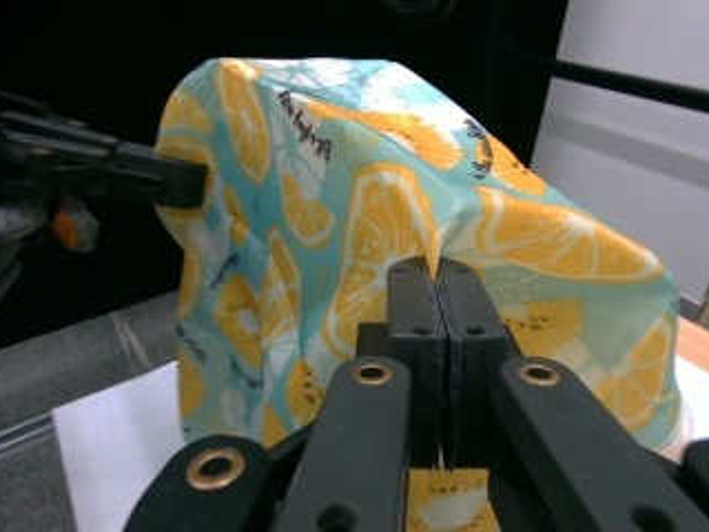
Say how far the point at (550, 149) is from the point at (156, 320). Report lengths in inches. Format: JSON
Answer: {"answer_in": 54.8}
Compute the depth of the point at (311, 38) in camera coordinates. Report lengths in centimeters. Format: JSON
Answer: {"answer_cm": 124.8}
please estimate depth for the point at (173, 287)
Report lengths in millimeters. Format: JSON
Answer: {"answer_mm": 1434}
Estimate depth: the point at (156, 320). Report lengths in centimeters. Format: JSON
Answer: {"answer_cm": 147.0}
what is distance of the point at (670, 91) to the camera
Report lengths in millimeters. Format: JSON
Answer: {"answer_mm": 993}
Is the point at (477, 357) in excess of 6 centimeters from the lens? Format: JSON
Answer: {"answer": true}
